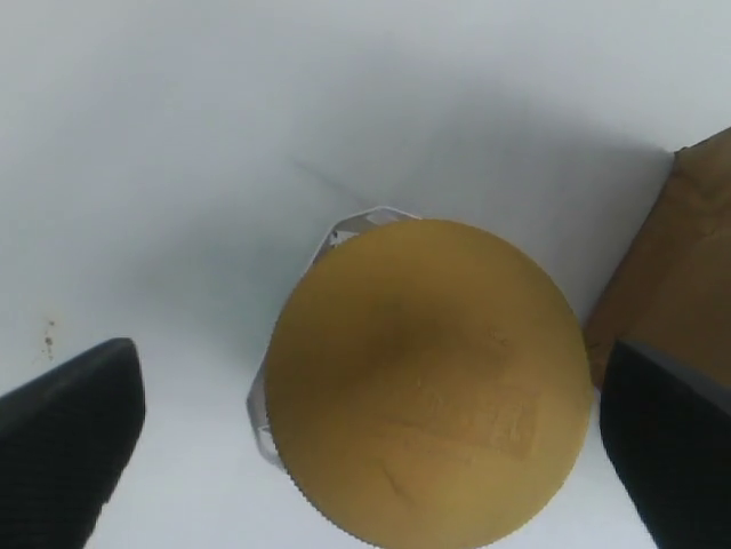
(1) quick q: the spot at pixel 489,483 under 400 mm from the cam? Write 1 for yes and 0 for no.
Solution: 1
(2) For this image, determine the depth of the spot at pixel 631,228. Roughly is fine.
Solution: 338 mm
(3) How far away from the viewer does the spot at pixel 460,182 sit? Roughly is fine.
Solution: 335 mm
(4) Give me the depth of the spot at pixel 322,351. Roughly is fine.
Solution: 157 mm
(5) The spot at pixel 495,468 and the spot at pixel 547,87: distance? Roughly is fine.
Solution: 260 mm
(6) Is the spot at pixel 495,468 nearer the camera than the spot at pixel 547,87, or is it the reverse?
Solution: the spot at pixel 495,468
